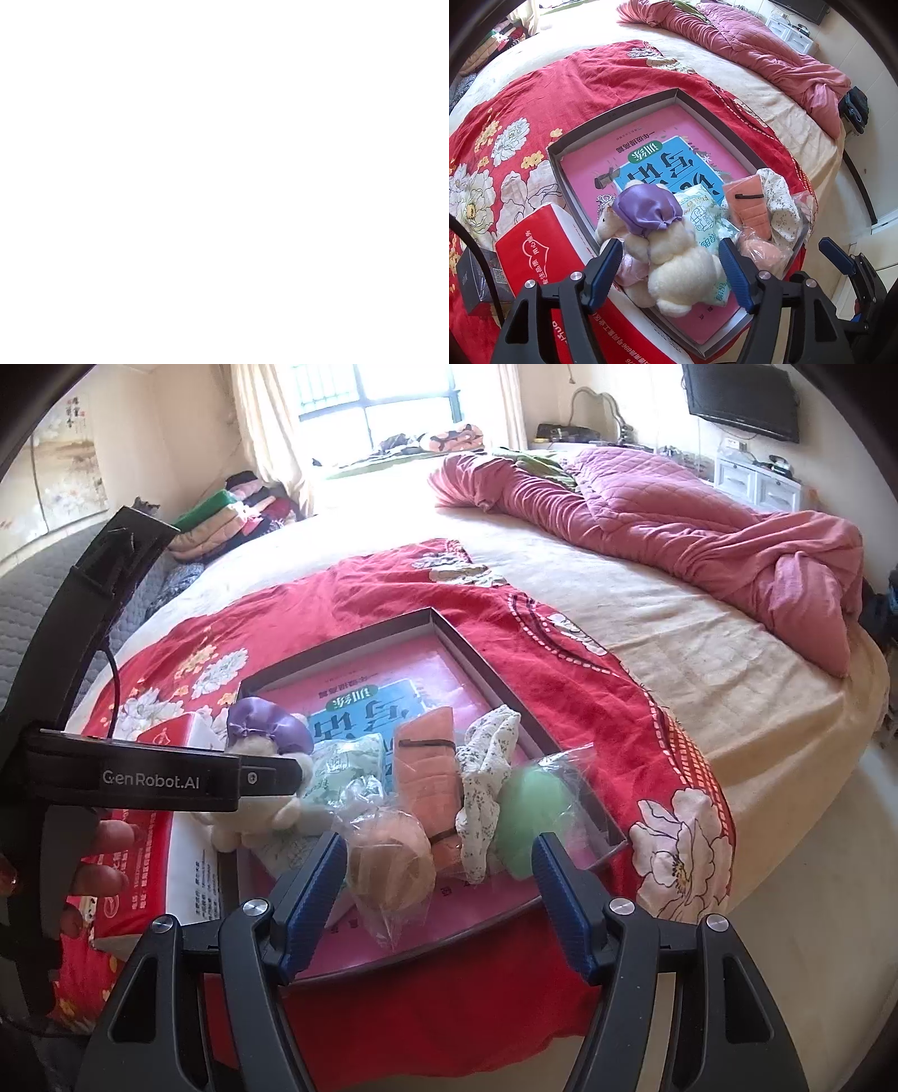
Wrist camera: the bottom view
est. distance the peach sponge at (391, 862) to the bagged green sponge at (529, 805) = 7 centimetres
depth of the bagged green sponge at (529, 805) = 16 centimetres
distant one of pixel (248, 939), the peach sponge at (391, 862) = The peach sponge at (391, 862)
pixel (158, 716) depth (from camera) = 38 centimetres
camera-to-pixel (211, 992) distance = 15 centimetres
measured depth of pixel (618, 905) = 7 centimetres
